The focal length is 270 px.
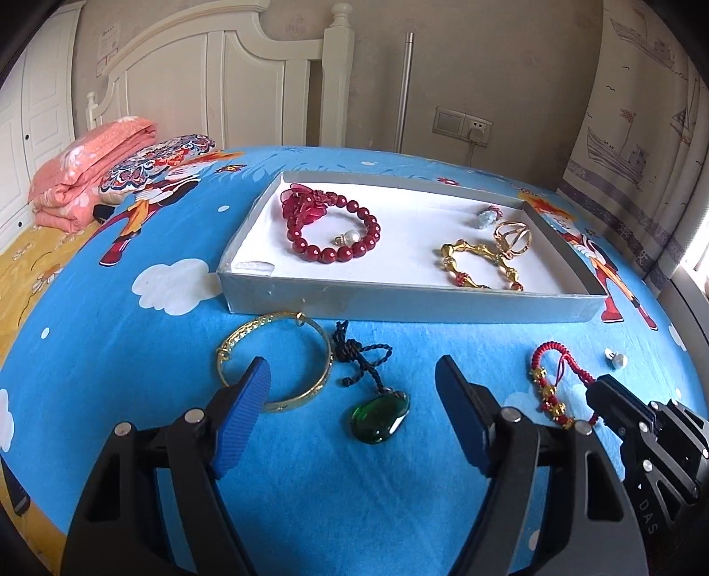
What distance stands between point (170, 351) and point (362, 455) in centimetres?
12.3

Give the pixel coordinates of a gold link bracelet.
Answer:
[479, 265]

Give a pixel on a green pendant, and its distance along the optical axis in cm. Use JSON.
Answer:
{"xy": [381, 418], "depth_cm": 11.5}

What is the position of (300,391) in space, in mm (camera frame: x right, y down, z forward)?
(-27, 50, 129)

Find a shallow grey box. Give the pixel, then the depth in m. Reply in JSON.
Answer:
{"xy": [399, 305], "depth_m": 0.155}

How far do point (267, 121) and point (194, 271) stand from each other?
2.594 feet

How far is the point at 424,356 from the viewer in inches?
5.92

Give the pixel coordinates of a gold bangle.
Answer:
[283,355]

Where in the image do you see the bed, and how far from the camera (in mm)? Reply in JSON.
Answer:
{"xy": [133, 355], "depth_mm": 127}

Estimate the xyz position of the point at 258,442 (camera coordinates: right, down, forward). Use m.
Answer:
(-0.044, 0.069, 0.107)

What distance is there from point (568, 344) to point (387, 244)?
172 mm

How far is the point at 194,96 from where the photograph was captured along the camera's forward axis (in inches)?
27.20

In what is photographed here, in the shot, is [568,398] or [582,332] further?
[582,332]

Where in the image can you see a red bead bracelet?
(337,234)

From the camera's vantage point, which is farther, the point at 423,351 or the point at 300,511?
the point at 423,351

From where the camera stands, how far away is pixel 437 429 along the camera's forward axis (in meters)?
0.118

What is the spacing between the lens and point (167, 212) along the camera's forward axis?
0.850 ft

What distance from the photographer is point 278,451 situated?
10.5 centimetres

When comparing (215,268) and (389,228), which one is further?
(389,228)

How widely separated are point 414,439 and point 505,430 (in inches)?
2.29

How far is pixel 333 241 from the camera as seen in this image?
0.731 ft

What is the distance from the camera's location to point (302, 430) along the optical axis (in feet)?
0.374

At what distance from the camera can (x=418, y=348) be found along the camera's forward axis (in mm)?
154
